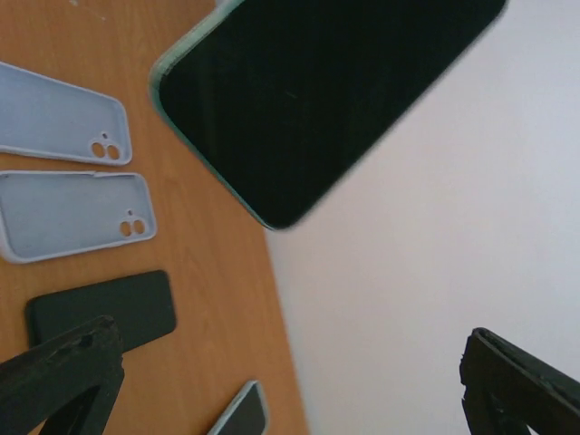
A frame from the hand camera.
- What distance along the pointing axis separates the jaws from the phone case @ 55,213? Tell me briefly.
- Around 20.5 cm forward.
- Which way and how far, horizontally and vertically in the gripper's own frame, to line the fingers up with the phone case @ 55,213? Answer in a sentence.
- It's 21.3 cm to the left and 7.0 cm down.
